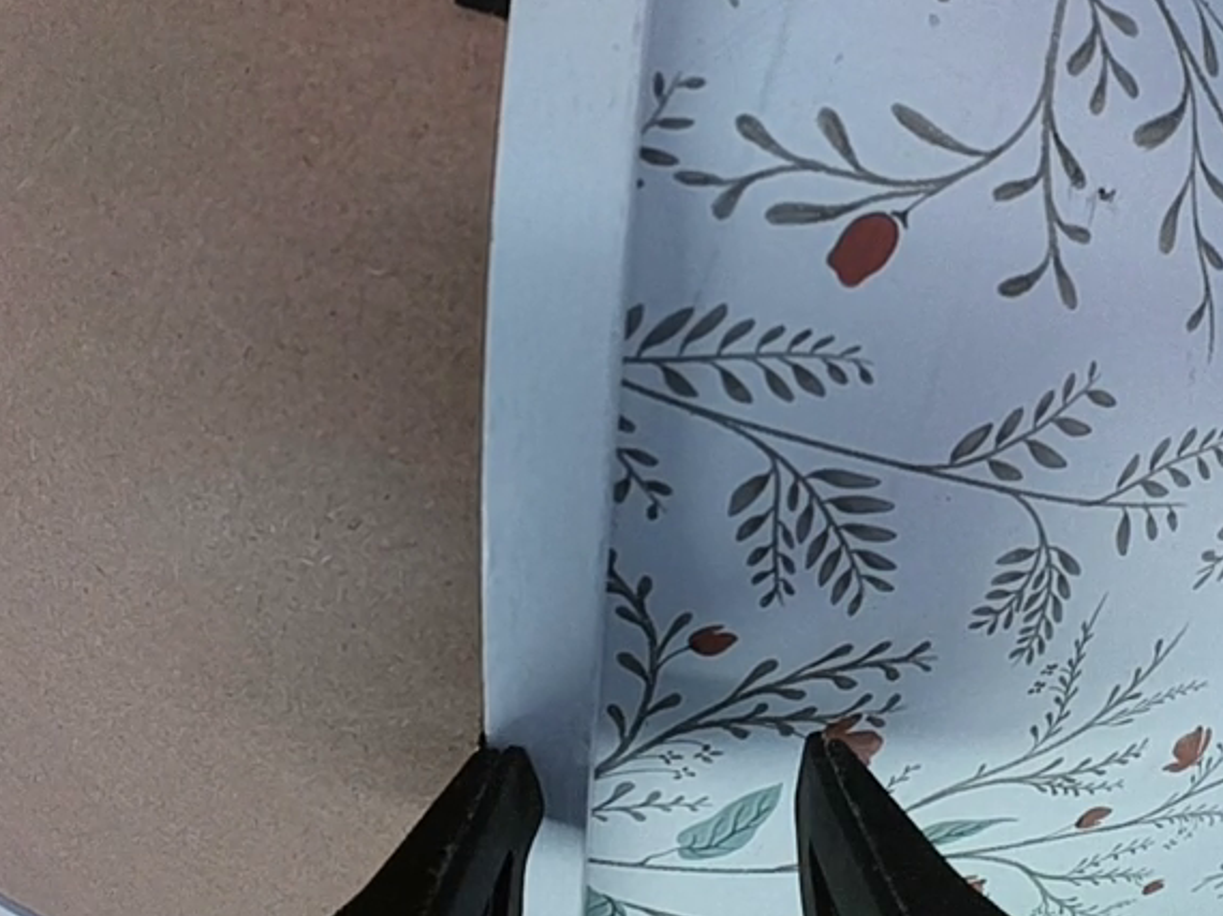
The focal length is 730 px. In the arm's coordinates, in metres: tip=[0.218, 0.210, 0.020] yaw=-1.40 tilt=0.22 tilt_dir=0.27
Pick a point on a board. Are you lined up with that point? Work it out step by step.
Board: at (219, 432)
Where the gripper would land: (661, 714)
Gap right in the picture ≈ -0.058 m
Gap up in the picture ≈ 0.050 m
Picture right, in the arm's axes = (cos(yaw), sin(yaw)) = (cos(-1.40), sin(-1.40)) = (0.170, -0.985)
Picture up, in the arm's axes = (-sin(yaw), cos(yaw)) = (0.985, 0.170)
Move = gap right · picture right + gap up · picture up = -0.058 · (0.170, -0.985) + 0.050 · (0.985, 0.170) = (0.039, 0.066) m
New position = tip + move = (0.218, 0.210) + (0.039, 0.066) = (0.257, 0.276) m
Distance to move = √(0.039² + 0.066²) = 0.077 m
Lined up (within 0.02 m)? 0.077 ≥ 0.02, so no
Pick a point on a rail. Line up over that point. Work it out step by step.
Rail: at (571, 322)
Where the gripper would land: (661, 714)
Gap right in the picture ≈ -0.008 m
Gap up in the picture ≈ 0.063 m
Picture right, in the arm's axes = (cos(yaw), sin(yaw)) = (cos(-1.40), sin(-1.40)) = (0.170, -0.985)
Picture up, in the arm's axes = (-sin(yaw), cos(yaw)) = (0.985, 0.170)
Move = gap right · picture right + gap up · picture up = -0.008 · (0.170, -0.985) + 0.063 · (0.985, 0.170) = (0.061, 0.019) m
New position = tip + move = (0.218, 0.210) + (0.061, 0.019) = (0.279, 0.229) m
Distance to move = √(0.061² + 0.019²) = 0.064 m
Lined up before moving (within 0.02 m)? 0.064 ≥ 0.02, so no
